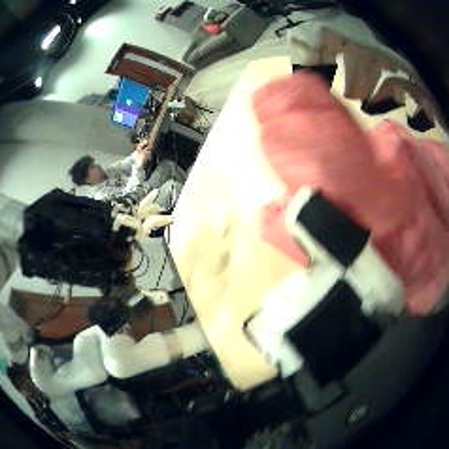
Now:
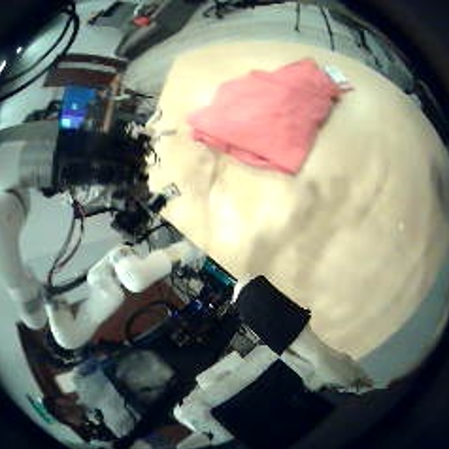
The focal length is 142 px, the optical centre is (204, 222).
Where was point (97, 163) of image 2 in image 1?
moved
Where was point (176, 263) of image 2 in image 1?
[177, 356]
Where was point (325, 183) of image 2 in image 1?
out of view
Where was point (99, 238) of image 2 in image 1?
hidden
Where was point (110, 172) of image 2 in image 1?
moved
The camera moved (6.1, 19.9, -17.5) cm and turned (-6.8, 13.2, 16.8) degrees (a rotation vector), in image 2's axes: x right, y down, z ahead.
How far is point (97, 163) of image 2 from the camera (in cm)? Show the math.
Match in image 1: it moved, so can't triangulate
Depth ≈ 15.3 cm
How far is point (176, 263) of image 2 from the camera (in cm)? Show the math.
Match in image 1: (177, 356)
Lens distortion: too large to triangulate
Depth ≈ 47.9 cm
